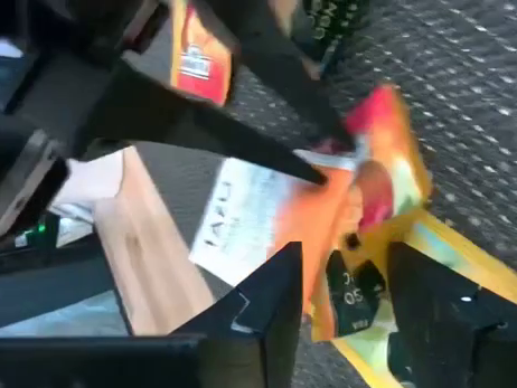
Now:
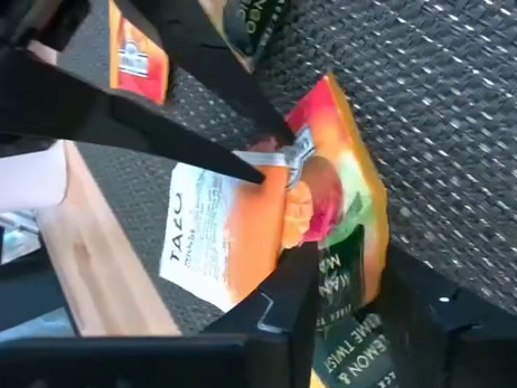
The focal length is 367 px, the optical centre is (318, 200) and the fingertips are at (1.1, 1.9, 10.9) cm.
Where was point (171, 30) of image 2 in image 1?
[251, 40]
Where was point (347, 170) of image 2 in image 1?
[399, 175]
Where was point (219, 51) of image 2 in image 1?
[297, 59]
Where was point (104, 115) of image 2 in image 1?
[189, 121]
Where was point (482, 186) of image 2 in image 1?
out of view
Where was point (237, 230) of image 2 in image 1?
[286, 224]
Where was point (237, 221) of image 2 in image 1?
[287, 216]
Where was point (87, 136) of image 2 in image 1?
[174, 140]
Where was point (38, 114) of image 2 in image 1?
[137, 121]
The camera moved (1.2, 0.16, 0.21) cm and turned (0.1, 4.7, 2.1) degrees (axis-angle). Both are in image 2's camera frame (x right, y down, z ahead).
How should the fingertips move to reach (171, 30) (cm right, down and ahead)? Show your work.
Match in image 1: (251, 40)
Lens distortion: small
With the camera's turn undone = (251, 40) rotated by (-0.1, -4.7, -2.1) degrees = (213, 41)
Shift in x = 213 − 171 = 42 px
Pixels from centre = 213 − 318 = -105 px
Depth = (focal length × move right − pixels from centre × move ahead) / shift = (367 × 1.2 − (-105) × 0.21) / 42 = (440.4 − (-22.05)) / 42 = 462.45 / 42 = 11.0 cm
Right of the camera = (x − centre x) × depth / focal length = (171 − 318) × 11.0 / 367 = -4.4 cm
Down from the camera = (y − centre y) × depth / focal length = (30 − 200) × 11.0 / 367 = -5.1 cm
From the fingertips = (right, down, depth) − fingertips = (-4.4, -5.1, 11.0) − (1.1, 1.9, 10.9) = (-5.5, -7.0, 0.1) cm
Between the fingers? no
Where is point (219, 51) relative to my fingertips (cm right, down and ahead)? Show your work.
Match in image 1: (297, 59)
Lens distortion: small
With the camera's turn undone = (297, 59) rotated by (-0.1, -4.7, -2.1) degrees = (261, 60)
Shift in x = 261 − 219 = 42 px
Pixels from centre = 261 − 318 = -57 px
Depth = (focal length × move right − pixels from centre × move ahead) / shift = (367 × 1.2 − (-57) × 0.21) / 42 = (440.4 − (-11.97)) / 42 = 452.37 / 42 = 10.8 cm
Right of the camera = (x − centre x) × depth / focal length = (219 − 318) × 10.8 / 367 = -2.9 cm
Down from the camera = (y − centre y) × depth / focal length = (51 − 200) × 10.8 / 367 = -4.4 cm
From the fingertips = (right, down, depth) − fingertips = (-2.9, -4.4, 10.8) − (1.1, 1.9, 10.9) = (-4.0, -6.3, -0.1) cm
Between the fingers? no
